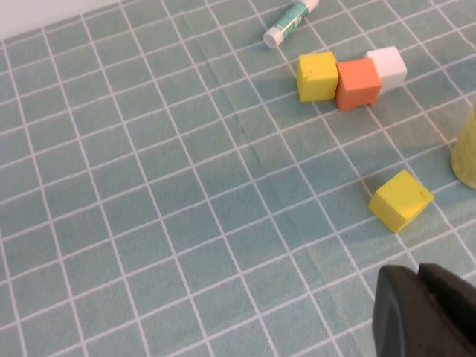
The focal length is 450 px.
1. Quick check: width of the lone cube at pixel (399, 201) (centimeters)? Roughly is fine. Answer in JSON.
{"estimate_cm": 5}
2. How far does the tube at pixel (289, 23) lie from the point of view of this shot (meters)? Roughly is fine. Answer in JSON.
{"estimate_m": 0.50}
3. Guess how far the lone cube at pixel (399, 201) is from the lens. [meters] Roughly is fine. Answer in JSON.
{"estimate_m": 0.38}
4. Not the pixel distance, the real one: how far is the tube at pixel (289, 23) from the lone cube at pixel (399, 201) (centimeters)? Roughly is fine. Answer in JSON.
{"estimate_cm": 24}
